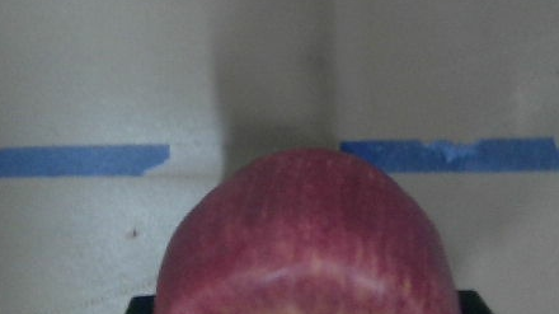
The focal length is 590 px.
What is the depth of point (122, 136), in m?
0.18
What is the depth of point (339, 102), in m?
0.17
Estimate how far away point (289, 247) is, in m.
0.13
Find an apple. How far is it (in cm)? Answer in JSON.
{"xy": [308, 295], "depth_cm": 12.4}
